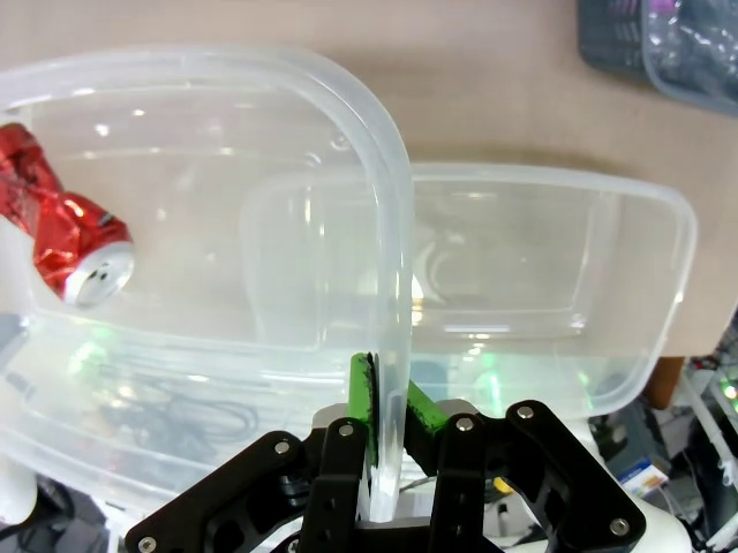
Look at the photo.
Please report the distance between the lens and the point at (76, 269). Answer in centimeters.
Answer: The point at (76, 269) sits about 18cm away.
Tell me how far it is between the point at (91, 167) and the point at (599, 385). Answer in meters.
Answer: Roughly 0.49m.
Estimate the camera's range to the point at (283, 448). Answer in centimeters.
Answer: About 10cm from the camera.
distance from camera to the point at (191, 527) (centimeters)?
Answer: It's about 7cm away.
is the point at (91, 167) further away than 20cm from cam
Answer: Yes.
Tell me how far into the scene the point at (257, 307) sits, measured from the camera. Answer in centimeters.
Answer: I'd estimate 35cm.
